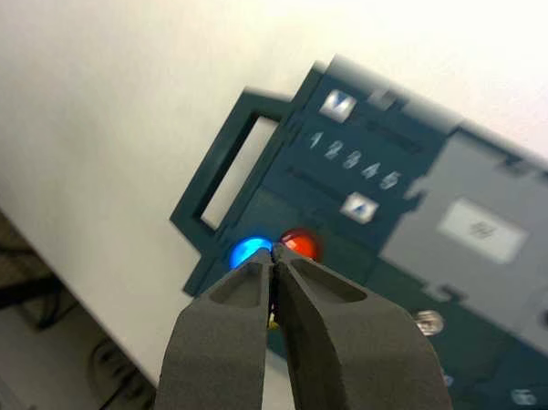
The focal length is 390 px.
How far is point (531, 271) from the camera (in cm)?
25.5
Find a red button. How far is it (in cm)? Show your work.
Location: (297, 239)
Endpoints: (284, 233), (319, 250)
Size in the image = √((319 − 284)² + (250 − 233)²) = 39 px
Actual size ≈ 2.7 cm
Depth = focal length × actual size / size in the image = 390 × 2.7 / 39 = 27.0 cm
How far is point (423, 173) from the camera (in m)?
0.269
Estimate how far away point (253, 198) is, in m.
0.289
